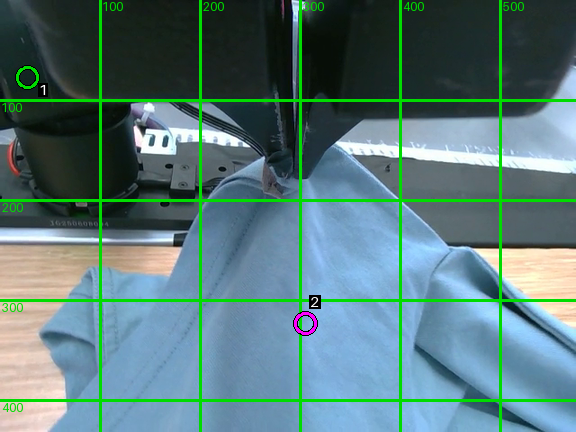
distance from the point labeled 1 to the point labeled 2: 6.5 inches
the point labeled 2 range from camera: 7.5 inches
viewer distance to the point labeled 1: 5.2 inches
